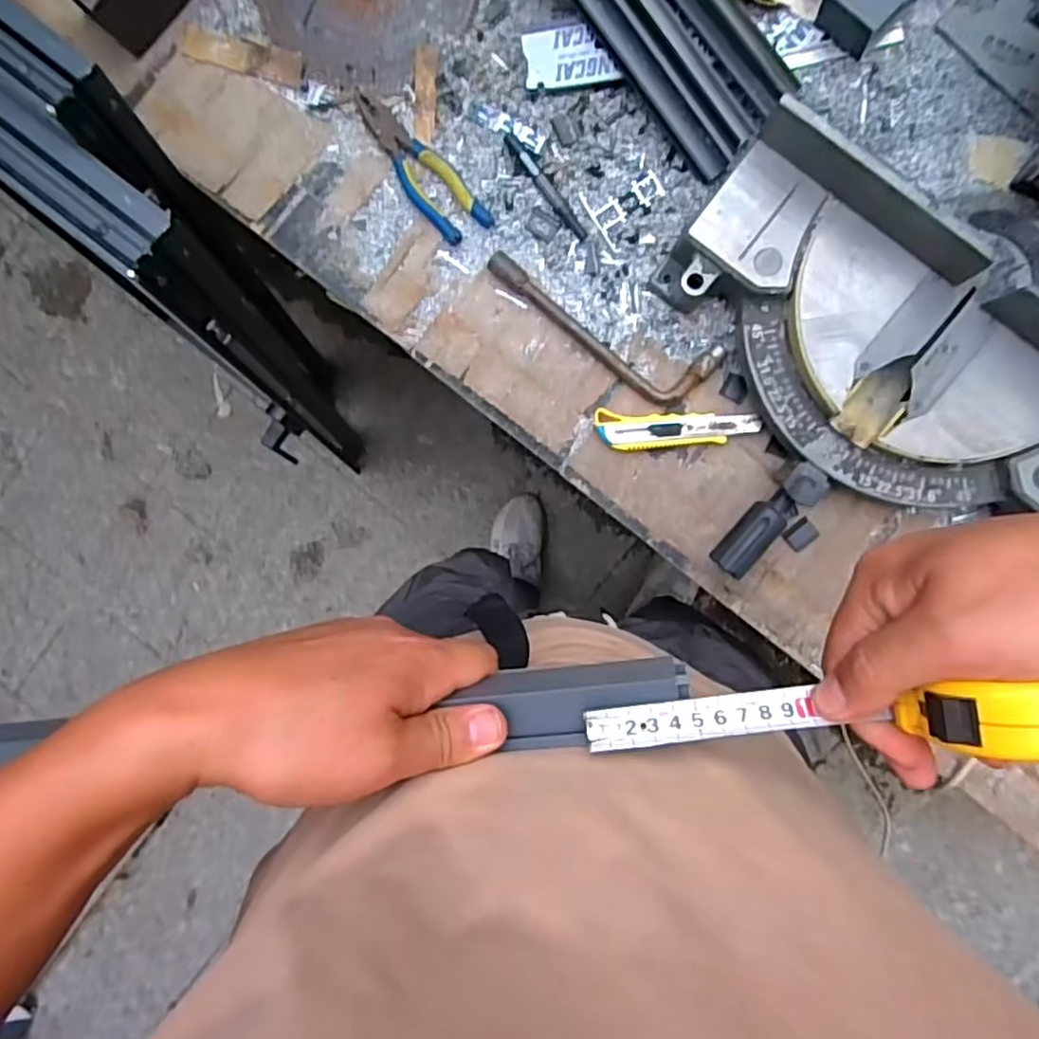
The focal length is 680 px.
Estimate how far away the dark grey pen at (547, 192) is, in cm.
71.3
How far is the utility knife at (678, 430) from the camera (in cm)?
71.1
